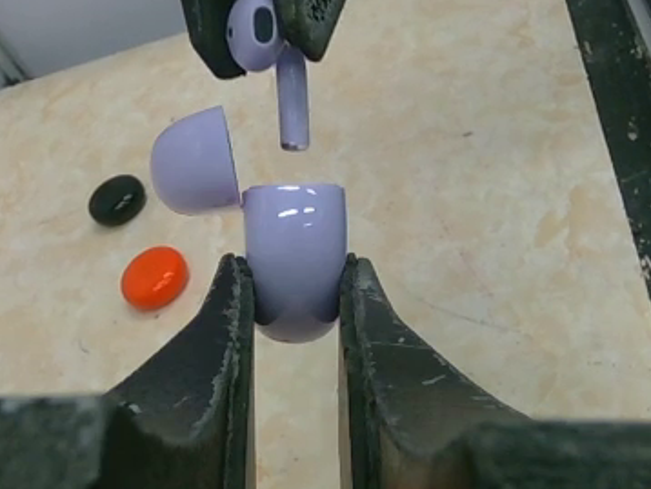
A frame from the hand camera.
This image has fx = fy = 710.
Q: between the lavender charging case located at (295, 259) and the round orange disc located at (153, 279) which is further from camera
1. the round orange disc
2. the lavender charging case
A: 1
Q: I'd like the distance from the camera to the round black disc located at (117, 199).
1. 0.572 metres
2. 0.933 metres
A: 1
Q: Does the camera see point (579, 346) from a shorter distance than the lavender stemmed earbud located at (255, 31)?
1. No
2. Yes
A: 1
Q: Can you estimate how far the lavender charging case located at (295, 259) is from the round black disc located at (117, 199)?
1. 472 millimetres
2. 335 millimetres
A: 1
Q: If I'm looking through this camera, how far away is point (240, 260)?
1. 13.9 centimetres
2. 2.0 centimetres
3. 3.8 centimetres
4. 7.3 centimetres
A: 1
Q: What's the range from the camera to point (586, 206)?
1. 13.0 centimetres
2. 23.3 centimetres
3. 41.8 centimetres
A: 3
